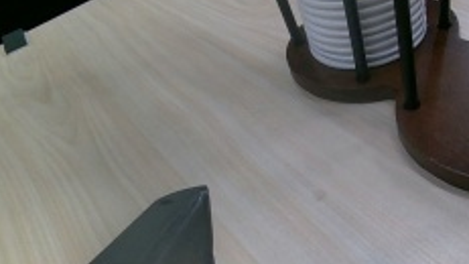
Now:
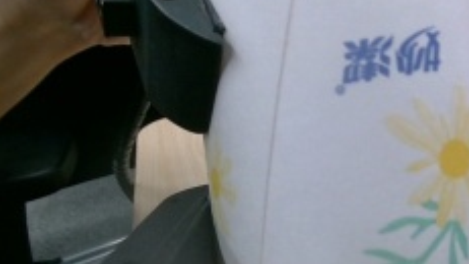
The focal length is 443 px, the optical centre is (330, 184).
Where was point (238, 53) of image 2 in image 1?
out of view
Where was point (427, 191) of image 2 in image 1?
out of view
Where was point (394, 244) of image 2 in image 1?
out of view
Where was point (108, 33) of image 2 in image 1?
out of view
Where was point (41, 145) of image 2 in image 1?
out of view
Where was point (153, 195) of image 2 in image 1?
out of view
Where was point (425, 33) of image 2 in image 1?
out of view
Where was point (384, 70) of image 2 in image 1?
out of view
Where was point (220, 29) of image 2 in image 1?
out of view
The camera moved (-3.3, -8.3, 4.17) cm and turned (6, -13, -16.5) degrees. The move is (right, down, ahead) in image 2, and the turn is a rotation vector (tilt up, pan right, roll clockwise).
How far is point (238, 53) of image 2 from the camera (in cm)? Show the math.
In image 1: out of view, so can't triangulate
Depth by eye ≈ 5.9 cm
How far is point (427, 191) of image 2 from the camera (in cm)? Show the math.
In image 1: out of view, so can't triangulate
Depth by eye ≈ 5.8 cm
